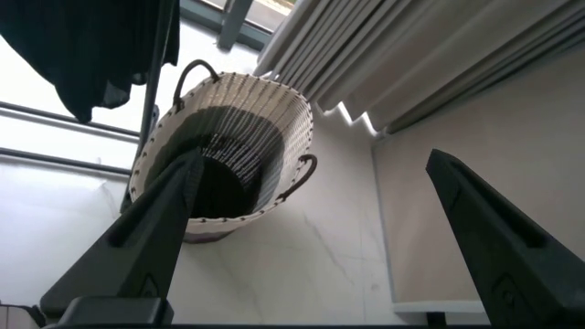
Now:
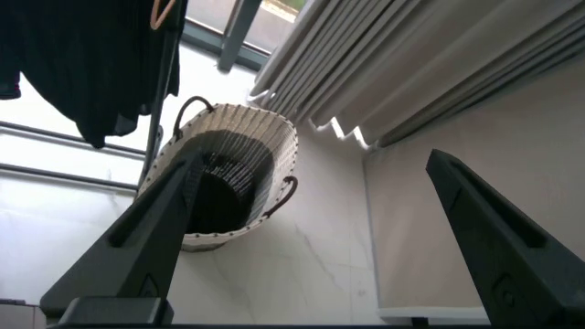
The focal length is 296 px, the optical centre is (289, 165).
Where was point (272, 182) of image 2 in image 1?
[283, 164]
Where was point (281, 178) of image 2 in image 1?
[294, 159]
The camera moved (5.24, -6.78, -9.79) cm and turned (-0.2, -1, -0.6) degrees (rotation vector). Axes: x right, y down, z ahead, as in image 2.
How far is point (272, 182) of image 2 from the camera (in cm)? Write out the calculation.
Same point in image 1: (283, 164)
Lens distortion: small
With the camera's turn undone = (283, 164) rotated by (0.2, 1, 0.6) degrees = (288, 163)
Disparity in y = 163 - 182 = -19 px
Pixels from centre = 163 - 165 = -2 px
Depth = (focal length * move down - pixels from centre * move ahead) / disparity = (296 * (-6.78) - (-2) * (-9.79)) / (-19) = (-2006.88 - 19.58) / (-19) = -2026.46 / (-19) = 106.7 cm
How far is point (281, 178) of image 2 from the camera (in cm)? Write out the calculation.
Same point in image 1: (294, 159)
Lens distortion: small
With the camera's turn undone = (294, 159) rotated by (0.2, 1, 0.6) degrees = (299, 158)
Disparity in y = 158 - 178 = -20 px
Pixels from centre = 158 - 165 = -7 px
Depth = (focal length * move down - pixels from centre * move ahead) / disparity = (296 * (-6.78) - (-7) * (-9.79)) / (-20) = (-2006.88 - 68.53) / (-20) = -2075.41 / (-20) = 103.8 cm
